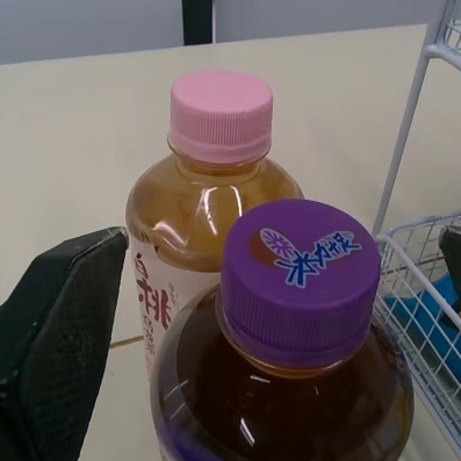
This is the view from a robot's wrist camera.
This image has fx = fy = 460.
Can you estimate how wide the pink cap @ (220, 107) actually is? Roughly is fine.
3cm

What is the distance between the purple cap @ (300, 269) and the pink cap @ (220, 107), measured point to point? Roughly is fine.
6cm

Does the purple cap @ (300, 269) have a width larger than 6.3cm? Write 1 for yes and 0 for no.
0

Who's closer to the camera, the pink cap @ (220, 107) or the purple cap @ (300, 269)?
the purple cap

